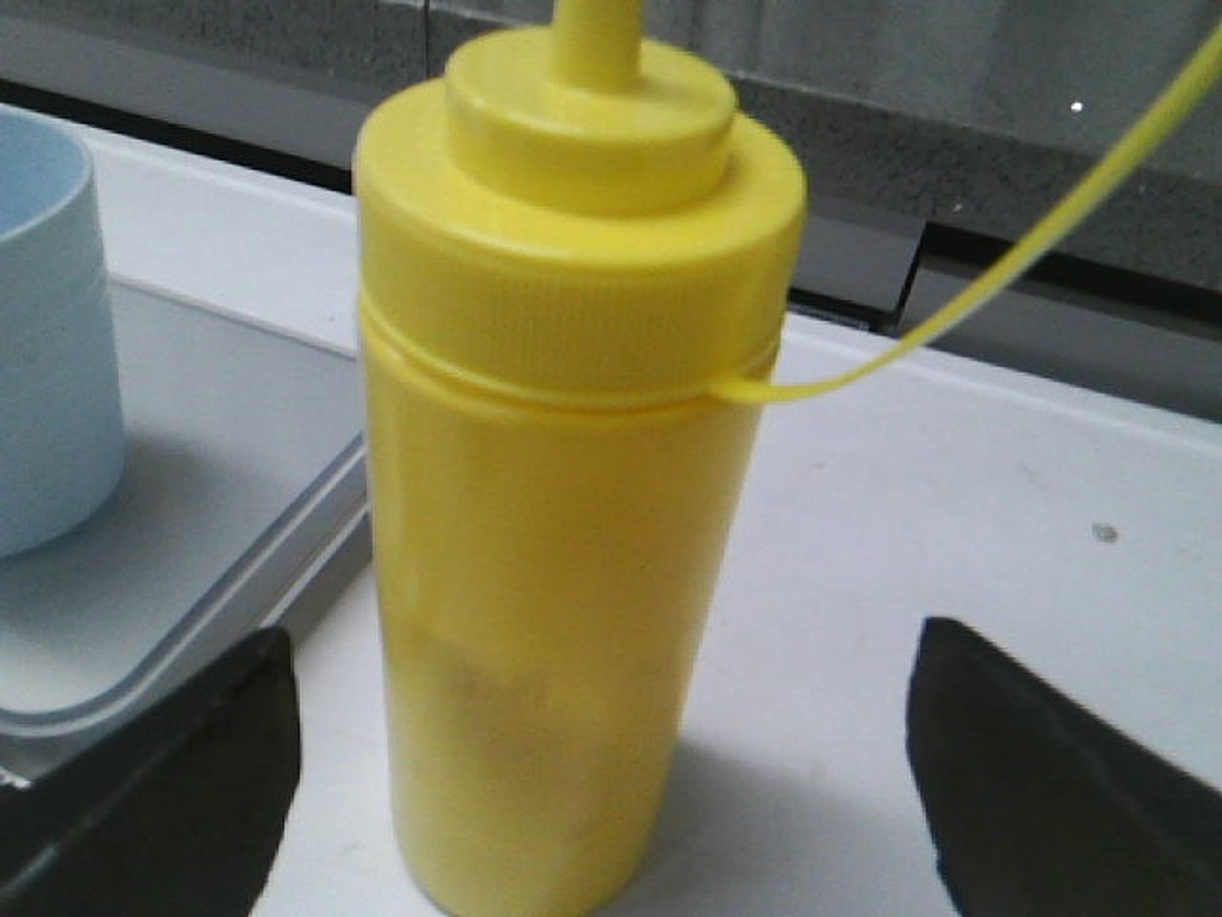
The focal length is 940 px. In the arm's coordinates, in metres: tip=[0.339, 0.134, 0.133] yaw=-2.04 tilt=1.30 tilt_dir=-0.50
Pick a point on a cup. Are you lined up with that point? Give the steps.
Cup: pixel (62, 415)
Where the gripper would land if lowered vertically: below the picture
Offset right in the picture ≈ -0.119 m
Offset up in the picture ≈ 0.095 m
Picture right, in the arm's axes = (cos(yaw), sin(yaw)) = (cos(-2.04), sin(-2.04)) = (-0.452, -0.892)
Picture up, in the arm's axes = (-sin(yaw), cos(yaw)) = (0.892, -0.452)
Move = offset right × picture right + offset up × picture up = -0.119 × (-0.452, -0.892) + 0.095 × (0.892, -0.452) = (0.139, 0.063) m
Target = tip + move = (0.339, 0.134) + (0.139, 0.063) = (0.478, 0.197) m
Length of the move = √(0.139² + 0.063²) = 0.153 m
Lined up (within 0.02 m)? 0.153 ≥ 0.02, so no
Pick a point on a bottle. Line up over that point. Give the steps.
Bottle: pixel (583, 224)
Where the gripper would land if lowered vertically: below the picture
Offset right in the picture ≈ -0.010 m
Offset up in the picture ≈ 0.026 m
Picture right, in the arm's axes = (cos(yaw), sin(yaw)) = (cos(-2.04), sin(-2.04)) = (-0.452, -0.892)
Picture up, in the arm's axes = (-sin(yaw), cos(yaw)) = (0.892, -0.452)
Move = offset right × picture right + offset up × picture up = -0.010 × (-0.452, -0.892) + 0.026 × (0.892, -0.452) = (0.028, -0.003) m
Target = tip + move = (0.339, 0.134) + (0.028, -0.003) = (0.367, 0.131) m
Length of the move = √(0.028² + (-0.003)²) = 0.028 m
Lined up to begin with (within 0.02 m)? 0.028 ≥ 0.02, so no
